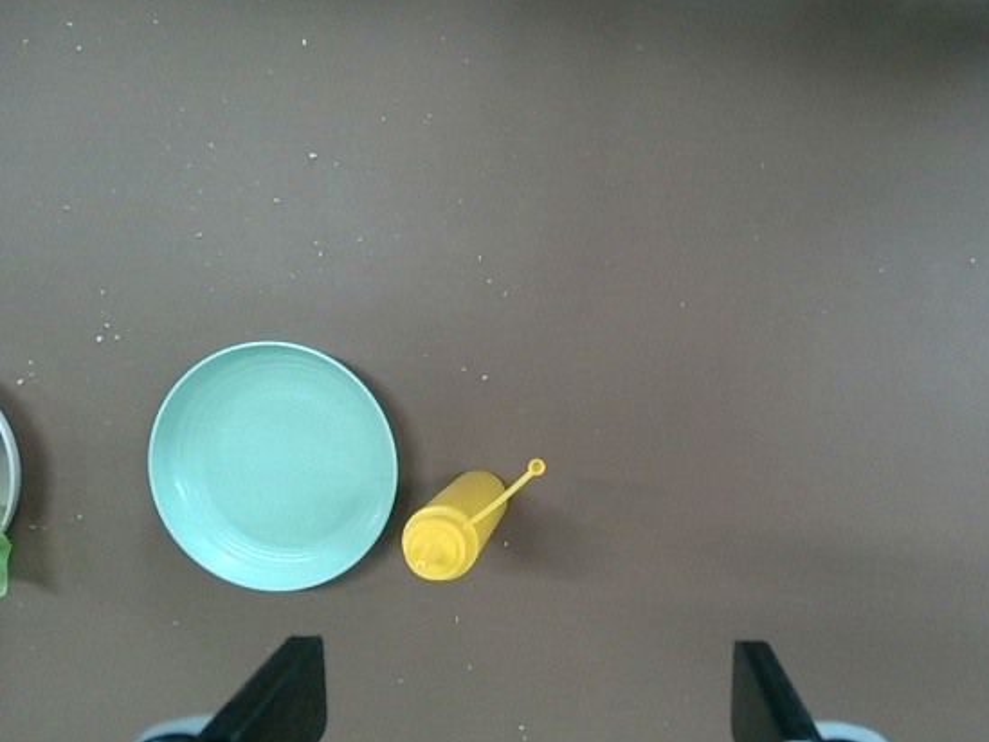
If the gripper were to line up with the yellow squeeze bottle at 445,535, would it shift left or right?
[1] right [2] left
2
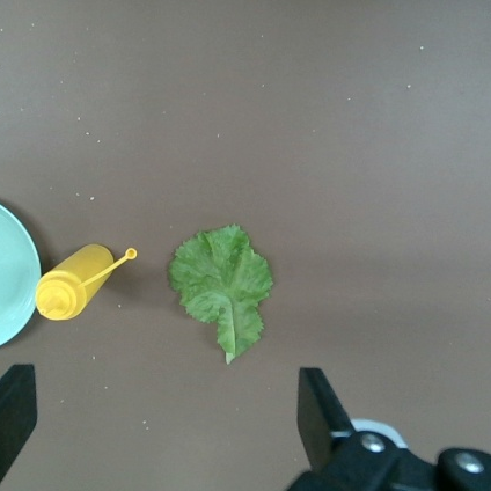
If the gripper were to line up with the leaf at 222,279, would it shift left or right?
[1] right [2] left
1
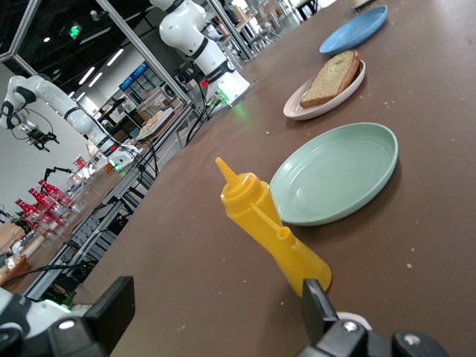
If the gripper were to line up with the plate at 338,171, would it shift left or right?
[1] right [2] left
1
